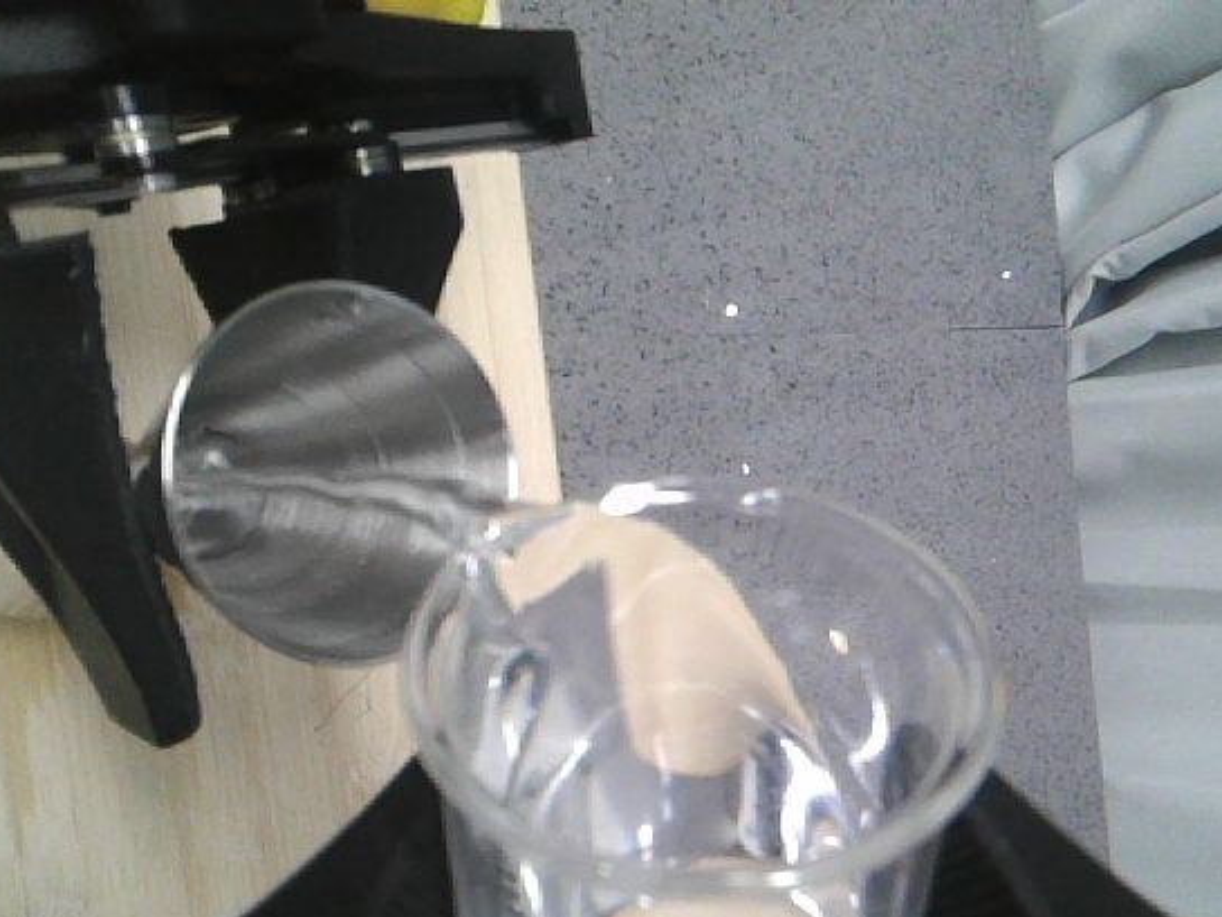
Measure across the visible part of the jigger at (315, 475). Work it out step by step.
True size ≈ 4.4 cm
Opposite edges: (216, 607), (434, 319)
Size in the image = sqrt((434 - 216)^2 + (607 - 319)^2) = 361 px
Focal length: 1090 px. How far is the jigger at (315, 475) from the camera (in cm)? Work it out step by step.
Distance from the camera = focal length * true size / size in the image = 1090 * 4.4 / 361 = 13.3 cm
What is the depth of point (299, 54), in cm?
13.7
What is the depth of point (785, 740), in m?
0.148
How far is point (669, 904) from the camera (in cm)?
12.4
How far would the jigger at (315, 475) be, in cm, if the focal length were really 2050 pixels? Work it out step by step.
Distance from the camera = focal length * true size / size in the image = 2050 * 4.4 / 361 = 25.0 cm
